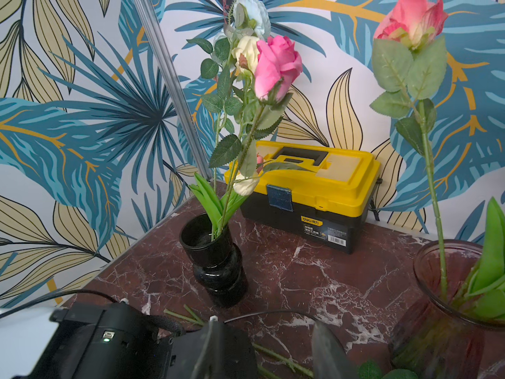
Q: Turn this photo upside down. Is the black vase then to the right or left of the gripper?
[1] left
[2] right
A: [2] right
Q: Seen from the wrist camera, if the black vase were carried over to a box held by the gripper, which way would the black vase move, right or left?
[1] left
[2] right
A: [2] right
